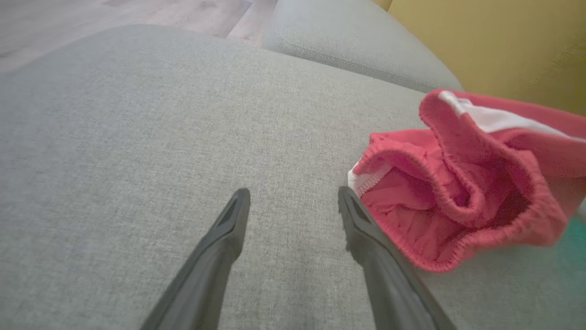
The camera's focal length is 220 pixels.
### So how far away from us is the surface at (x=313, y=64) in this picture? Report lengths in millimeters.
about 335mm

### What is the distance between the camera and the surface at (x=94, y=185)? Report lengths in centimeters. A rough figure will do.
about 13cm

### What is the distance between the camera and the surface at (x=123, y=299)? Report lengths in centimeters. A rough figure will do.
about 10cm

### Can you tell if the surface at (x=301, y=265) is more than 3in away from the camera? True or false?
true

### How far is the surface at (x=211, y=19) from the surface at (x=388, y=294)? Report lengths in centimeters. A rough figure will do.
about 176cm

